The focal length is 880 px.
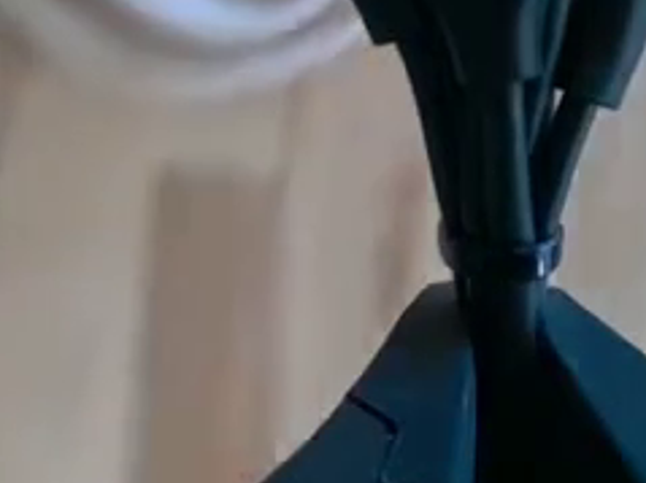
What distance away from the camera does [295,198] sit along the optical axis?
281mm

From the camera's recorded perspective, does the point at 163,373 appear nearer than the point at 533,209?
No

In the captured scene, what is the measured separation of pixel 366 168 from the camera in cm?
28.8

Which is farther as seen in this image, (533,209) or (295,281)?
(295,281)

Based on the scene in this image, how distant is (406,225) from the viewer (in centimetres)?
29.6

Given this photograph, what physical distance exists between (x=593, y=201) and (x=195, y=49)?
0.16 meters

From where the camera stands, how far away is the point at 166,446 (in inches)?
10.92

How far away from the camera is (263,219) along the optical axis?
0.912 ft

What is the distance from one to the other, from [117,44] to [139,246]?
5.9 cm

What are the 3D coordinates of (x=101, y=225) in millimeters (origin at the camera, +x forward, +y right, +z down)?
(261, -63, -5)

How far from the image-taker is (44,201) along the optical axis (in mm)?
255

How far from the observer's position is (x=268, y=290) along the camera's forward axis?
282 millimetres

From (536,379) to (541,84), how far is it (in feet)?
0.10

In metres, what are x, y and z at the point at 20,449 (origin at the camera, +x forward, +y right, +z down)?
(0.262, -0.084, 0.058)

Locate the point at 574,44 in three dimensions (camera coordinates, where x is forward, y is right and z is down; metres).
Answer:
(0.088, 0.026, -0.021)

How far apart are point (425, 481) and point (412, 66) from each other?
0.04 meters

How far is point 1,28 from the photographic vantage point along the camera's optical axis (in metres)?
0.24

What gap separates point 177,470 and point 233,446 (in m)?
0.02

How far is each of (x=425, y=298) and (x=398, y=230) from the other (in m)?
0.19

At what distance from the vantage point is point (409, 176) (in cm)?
29.4

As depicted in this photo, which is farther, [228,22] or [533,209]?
[228,22]
